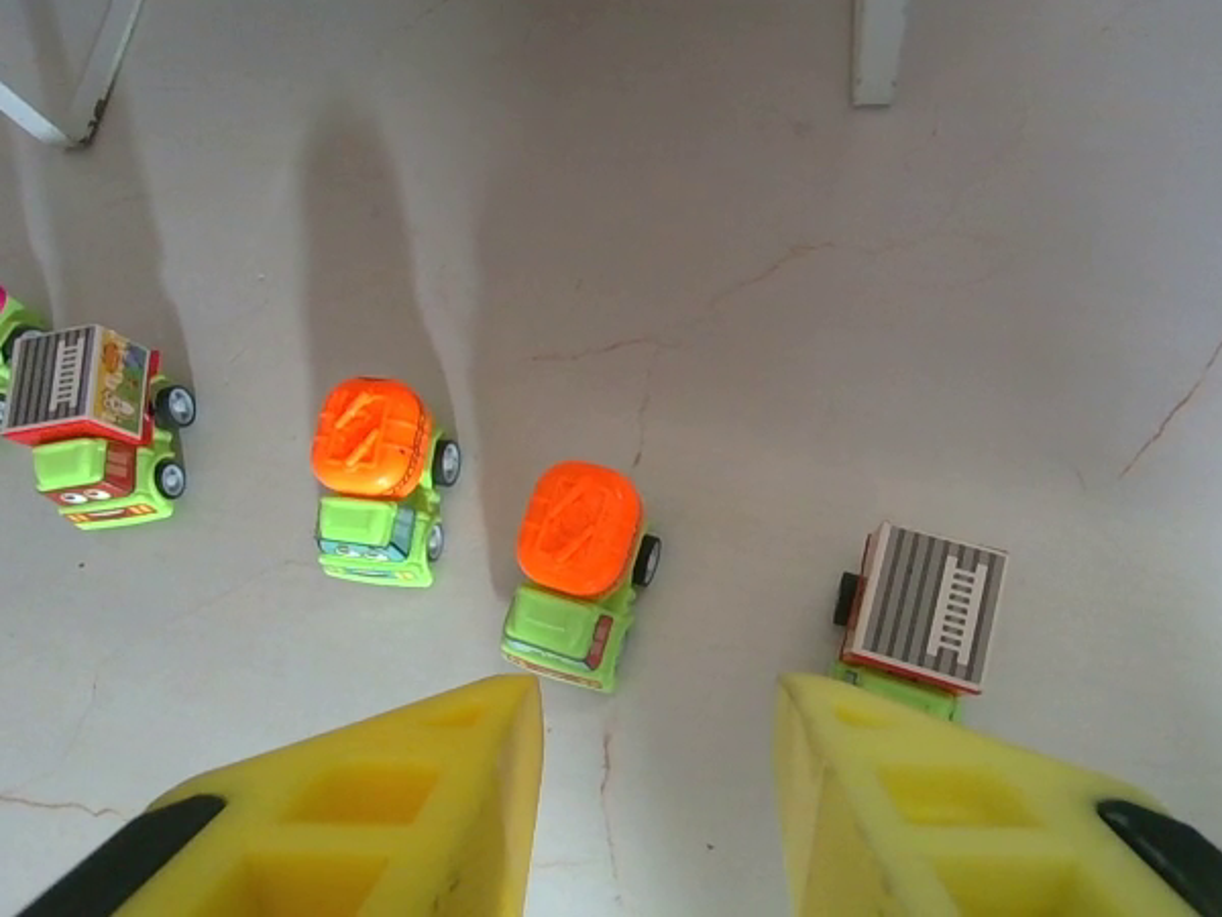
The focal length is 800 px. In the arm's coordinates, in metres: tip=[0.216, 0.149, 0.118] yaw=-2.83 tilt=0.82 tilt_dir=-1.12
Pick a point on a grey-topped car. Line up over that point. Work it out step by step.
Grey-topped car: at (921, 622)
Spot straight below the gripper: (721, 716)
Error right in the image ≈ 0.043 m
Error up in the image ≈ 0.018 m
Image right, in the arm's axes = (cos(yaw), sin(yaw)) = (cos(-2.83), sin(-2.83)) = (-0.952, -0.307)
Image up, in the arm's axes = (-sin(yaw), cos(yaw)) = (0.307, -0.952)
Move = error right × image right + error up × image up = 0.043 × (-0.952, -0.307) + 0.018 × (0.307, -0.952) = (-0.035, -0.030) m
Target = tip + move = (0.216, 0.149) + (-0.035, -0.030) = (0.181, 0.119) m
Length of the move = √((-0.035)² + (-0.030)²) = 0.046 m
Lined up to begin with (within 0.02 m)? 0.046 ≥ 0.02, so no
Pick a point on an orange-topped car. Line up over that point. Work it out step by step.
Orange-topped car: at (575, 569)
Spot straight below the gripper: (721, 716)
Error right in the image ≈ -0.029 m
Error up in the image ≈ 0.030 m
Image right, in the arm's axes = (cos(yaw), sin(yaw)) = (cos(-2.83), sin(-2.83)) = (-0.952, -0.307)
Image up, in the arm's axes = (-sin(yaw), cos(yaw)) = (0.307, -0.952)
Move = error right × image right + error up × image up = -0.029 × (-0.952, -0.307) + 0.030 × (0.307, -0.952) = (0.037, -0.020) m
Target = tip + move = (0.216, 0.149) + (0.037, -0.020) = (0.253, 0.129) m
Length of the move = √(0.037² + (-0.020)²) = 0.042 m
Lined up to begin with (within 0.02 m)? 0.042 ≥ 0.02, so no
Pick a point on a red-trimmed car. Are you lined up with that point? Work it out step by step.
Red-trimmed car: at (82, 418)
Spot straight below the gripper: (721, 716)
Error right in the image ≈ -0.162 m
Error up in the image ≈ 0.071 m
Image right, in the arm's axes = (cos(yaw), sin(yaw)) = (cos(-2.83), sin(-2.83)) = (-0.952, -0.307)
Image up, in the arm's axes = (-sin(yaw), cos(yaw)) = (0.307, -0.952)
Move = error right × image right + error up × image up = -0.162 × (-0.952, -0.307) + 0.071 × (0.307, -0.952) = (0.176, -0.018) m
Target = tip + move = (0.216, 0.149) + (0.176, -0.018) = (0.392, 0.131) m
Length of the move = √(0.176² + (-0.018)²) = 0.177 m
Lined up (within 0.02 m)? 0.177 ≥ 0.02, so no
